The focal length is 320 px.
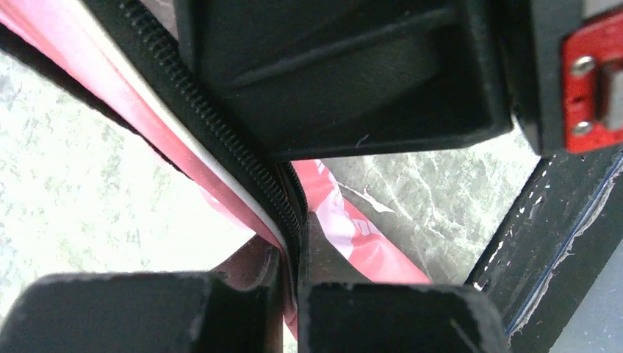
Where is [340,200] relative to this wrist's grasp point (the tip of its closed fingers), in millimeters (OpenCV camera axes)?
(23, -5, 32)

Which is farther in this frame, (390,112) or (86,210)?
(86,210)

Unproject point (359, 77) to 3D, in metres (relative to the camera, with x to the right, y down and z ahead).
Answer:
(0.010, -0.020, 0.062)

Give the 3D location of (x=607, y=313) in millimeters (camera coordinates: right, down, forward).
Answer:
(308, 140, 325)

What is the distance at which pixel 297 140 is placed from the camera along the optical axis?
0.078m

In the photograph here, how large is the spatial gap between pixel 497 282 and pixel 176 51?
1.107ft

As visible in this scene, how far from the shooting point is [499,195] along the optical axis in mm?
286

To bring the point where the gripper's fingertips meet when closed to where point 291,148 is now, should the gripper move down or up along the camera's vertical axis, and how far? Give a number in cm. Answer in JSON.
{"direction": "up", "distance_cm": 2.5}

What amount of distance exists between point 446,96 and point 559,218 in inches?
12.83

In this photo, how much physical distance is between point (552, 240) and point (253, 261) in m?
0.331

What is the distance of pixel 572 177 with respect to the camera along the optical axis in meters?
0.293

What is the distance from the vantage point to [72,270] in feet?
0.792

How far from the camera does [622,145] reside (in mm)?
291

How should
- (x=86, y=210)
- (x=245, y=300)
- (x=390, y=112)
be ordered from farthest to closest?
(x=86, y=210)
(x=390, y=112)
(x=245, y=300)

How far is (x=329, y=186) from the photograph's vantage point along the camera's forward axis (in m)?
0.169

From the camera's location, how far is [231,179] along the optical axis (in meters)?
0.084

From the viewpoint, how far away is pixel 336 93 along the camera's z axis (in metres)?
0.066

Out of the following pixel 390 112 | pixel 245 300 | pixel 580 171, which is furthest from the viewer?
pixel 580 171

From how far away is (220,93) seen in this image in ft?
0.240

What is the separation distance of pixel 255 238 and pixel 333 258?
29 mm

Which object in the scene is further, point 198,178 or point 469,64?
point 198,178

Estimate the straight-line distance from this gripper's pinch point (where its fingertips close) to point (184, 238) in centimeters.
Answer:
14.0

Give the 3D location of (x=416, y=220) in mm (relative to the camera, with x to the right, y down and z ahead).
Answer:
(93, 37, 278)

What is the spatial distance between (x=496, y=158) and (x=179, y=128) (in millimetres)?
283

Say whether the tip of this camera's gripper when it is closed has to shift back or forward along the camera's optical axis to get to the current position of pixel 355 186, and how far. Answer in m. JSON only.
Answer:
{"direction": "forward", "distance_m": 0.114}

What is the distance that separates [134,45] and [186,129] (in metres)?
0.020

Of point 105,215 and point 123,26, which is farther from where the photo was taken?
point 105,215
